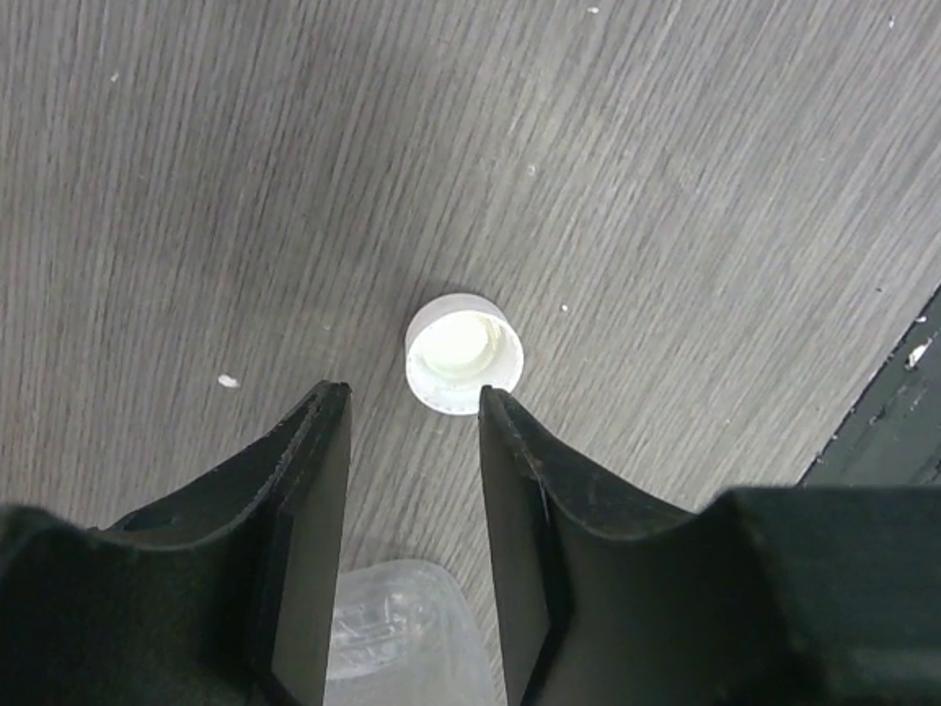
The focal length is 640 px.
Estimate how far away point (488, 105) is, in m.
0.155
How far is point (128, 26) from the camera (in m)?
0.140
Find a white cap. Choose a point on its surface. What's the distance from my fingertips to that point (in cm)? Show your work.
Where the fingertips would meet: pixel (412, 396), depth ~ 14.9 cm
White cap: pixel (463, 348), depth ~ 16.9 cm
Ahead = object depth - fingertip depth = 16.9 - 14.9 = 2.0 cm
Right of the fingertips ~ 1.3 cm
Down from the fingertips ~ -1.0 cm
Total distance = sqrt(ahead**2 + right**2 + down**2) = sqrt(2.0**2 + 1.3**2 + (-1.0)**2) = 2.6 cm
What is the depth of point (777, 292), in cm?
18.5
